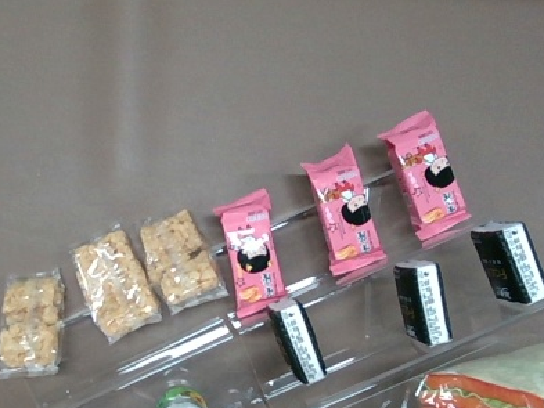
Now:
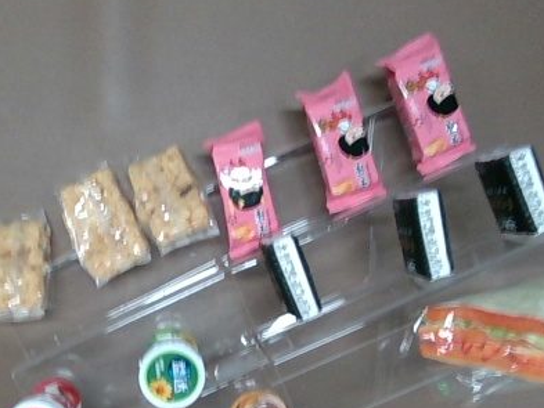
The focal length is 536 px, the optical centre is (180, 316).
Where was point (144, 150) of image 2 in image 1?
[156, 212]
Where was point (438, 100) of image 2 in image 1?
[435, 171]
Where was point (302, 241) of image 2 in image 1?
[307, 304]
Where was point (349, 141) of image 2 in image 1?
[352, 209]
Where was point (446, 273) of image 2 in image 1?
[445, 339]
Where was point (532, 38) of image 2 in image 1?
[521, 112]
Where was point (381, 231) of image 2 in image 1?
[381, 290]
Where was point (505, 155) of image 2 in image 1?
[499, 229]
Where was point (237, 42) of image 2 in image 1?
[245, 112]
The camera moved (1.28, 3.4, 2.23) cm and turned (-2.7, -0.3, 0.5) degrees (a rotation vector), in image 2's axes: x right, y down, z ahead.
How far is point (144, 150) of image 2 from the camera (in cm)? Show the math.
Match in image 1: (156, 212)
Lens distortion: small
Without the rotation = (156, 212) rotated by (2.7, 0.3, -0.5) degrees = (158, 186)
Disparity in y = 186 - 150 = 36 px
Pixels from centre = 186 - 316 = -130 px
Depth = (focal length × move down - pixels from centre × move ahead) / disparity = (536 × 3.4 - (-130) × 2.23) / 36 = (1822.4 - (-289.9)) / 36 = 2112.3 / 36 = 58.7 cm
